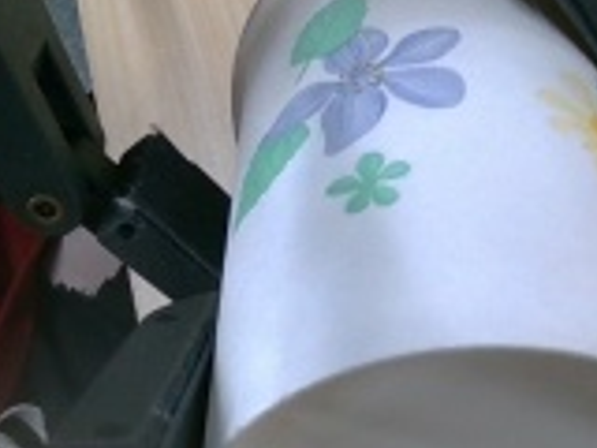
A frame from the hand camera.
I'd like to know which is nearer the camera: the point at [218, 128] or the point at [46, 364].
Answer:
The point at [218, 128].
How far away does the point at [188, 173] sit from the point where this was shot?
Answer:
About 13.2 cm.
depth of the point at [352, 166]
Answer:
About 7.4 cm.
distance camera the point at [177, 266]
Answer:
About 12.2 cm.
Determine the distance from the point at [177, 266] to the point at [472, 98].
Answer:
About 6.0 cm.
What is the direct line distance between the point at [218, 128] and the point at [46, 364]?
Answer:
About 14.7 cm.
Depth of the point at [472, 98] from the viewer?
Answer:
About 7.7 cm.
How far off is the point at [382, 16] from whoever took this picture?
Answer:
About 9.1 cm.
